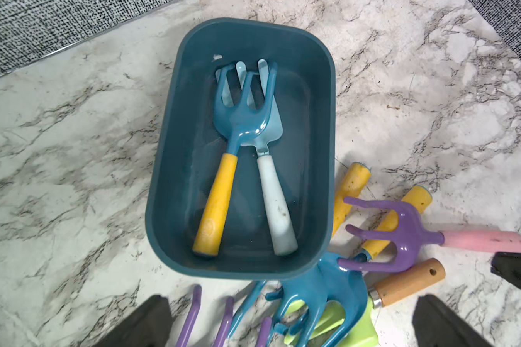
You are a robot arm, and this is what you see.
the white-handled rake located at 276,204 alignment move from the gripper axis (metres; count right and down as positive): (-0.011, 0.072)
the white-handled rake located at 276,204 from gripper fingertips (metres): 0.173
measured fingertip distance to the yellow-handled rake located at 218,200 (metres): 0.172
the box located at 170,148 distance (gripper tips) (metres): 0.193
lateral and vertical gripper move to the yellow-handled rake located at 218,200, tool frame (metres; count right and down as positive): (-0.067, 0.060)
